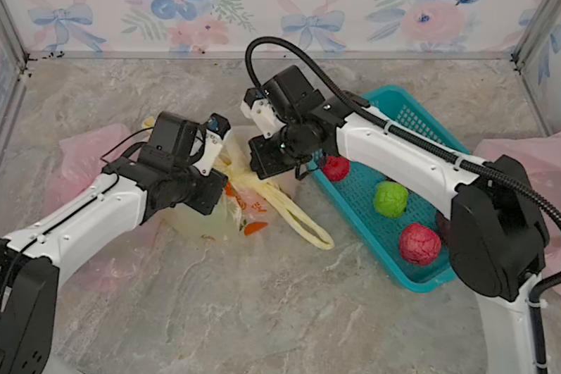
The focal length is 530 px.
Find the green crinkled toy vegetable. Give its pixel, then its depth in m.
(391, 199), 0.932 m
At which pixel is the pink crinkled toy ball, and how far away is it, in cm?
(419, 244), 87.6 cm
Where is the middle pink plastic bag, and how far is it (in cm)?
(79, 156), 85.6 cm
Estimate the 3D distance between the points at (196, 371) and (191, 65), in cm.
65.3
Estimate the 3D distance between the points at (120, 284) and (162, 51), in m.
0.580
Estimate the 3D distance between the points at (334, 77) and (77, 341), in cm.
74.5
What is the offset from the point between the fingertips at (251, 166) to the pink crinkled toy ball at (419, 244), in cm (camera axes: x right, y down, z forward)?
27.9, 12.3, -5.6
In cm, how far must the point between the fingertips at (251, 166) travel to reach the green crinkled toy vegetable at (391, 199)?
25.5
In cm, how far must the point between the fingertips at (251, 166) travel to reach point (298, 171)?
13.0
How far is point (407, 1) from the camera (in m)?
1.165
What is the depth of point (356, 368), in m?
0.814
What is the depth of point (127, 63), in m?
1.230
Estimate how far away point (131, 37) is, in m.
1.230
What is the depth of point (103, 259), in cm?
88.9
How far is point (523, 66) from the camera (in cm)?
126.7
